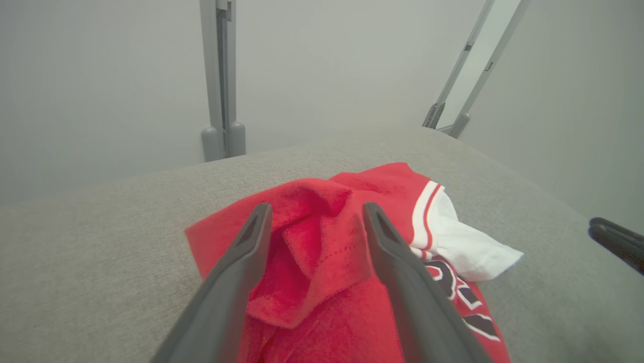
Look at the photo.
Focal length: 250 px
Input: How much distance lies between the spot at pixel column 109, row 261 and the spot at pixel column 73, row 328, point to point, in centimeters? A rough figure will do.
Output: around 5cm
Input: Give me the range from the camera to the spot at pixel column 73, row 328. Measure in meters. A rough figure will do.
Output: around 0.13m
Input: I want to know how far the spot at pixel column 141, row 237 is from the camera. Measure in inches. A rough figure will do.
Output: around 7in
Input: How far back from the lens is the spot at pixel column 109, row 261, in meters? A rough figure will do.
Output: around 0.17m
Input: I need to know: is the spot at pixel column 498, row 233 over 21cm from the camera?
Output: yes
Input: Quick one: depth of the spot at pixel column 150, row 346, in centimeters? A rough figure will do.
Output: around 14cm
